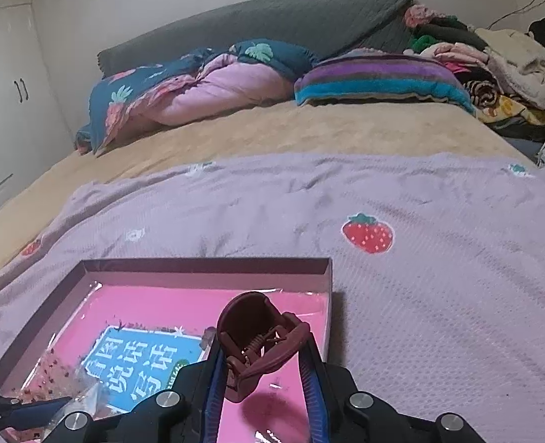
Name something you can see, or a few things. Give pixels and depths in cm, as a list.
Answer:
- lilac strawberry blanket (441, 287): 23.2 cm

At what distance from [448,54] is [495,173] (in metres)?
1.079

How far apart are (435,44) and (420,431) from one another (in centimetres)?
164.0

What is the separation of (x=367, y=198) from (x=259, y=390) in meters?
0.281

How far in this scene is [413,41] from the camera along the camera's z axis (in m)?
1.441

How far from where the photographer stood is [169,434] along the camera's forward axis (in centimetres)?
6.0

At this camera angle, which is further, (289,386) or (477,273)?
(477,273)

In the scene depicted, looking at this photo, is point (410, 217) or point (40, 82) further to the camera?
point (40, 82)

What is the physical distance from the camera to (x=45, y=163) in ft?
6.828

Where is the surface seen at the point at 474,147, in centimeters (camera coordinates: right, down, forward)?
(41.9, -17.1, 52.7)

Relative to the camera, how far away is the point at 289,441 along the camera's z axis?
154 mm

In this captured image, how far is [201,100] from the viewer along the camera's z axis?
1.117 meters

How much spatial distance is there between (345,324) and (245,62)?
1.158m

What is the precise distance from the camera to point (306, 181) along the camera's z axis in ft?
1.504

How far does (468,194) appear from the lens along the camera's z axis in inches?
14.19

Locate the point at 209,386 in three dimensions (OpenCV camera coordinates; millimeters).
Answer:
(-18, 48, 79)

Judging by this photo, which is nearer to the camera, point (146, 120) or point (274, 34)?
point (146, 120)

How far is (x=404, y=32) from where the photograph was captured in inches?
57.65
